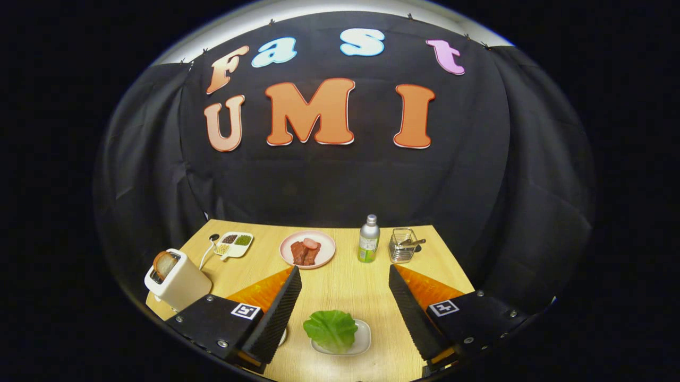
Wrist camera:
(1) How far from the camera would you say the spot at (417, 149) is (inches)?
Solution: Depth: 25.5 in.
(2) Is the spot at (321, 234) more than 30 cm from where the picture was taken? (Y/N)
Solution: Y
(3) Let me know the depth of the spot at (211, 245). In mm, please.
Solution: Roughly 568 mm.
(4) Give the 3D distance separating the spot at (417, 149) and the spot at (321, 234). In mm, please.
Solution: Somewhere around 556 mm.
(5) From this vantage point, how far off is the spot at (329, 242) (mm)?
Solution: Depth: 634 mm.
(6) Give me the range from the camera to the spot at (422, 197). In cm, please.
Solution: The camera is 74.0 cm from the spot at (422, 197).
